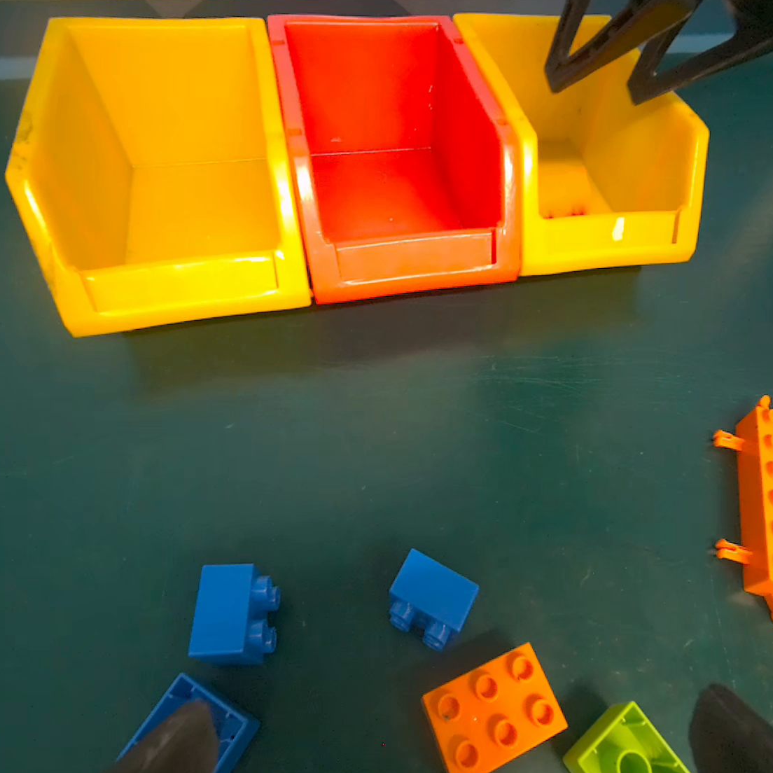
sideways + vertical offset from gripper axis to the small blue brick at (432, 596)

left by 3 mm, down by 46 mm

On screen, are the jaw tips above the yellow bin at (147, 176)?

no

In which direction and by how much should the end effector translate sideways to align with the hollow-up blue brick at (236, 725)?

left by 75 mm

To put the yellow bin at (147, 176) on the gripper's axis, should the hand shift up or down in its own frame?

up

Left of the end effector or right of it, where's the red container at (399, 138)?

left

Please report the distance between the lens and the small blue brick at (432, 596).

about 184 mm

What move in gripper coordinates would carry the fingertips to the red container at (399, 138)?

left by 29 mm, up by 118 mm, forward by 350 mm

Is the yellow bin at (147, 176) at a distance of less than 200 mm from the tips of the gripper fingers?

no

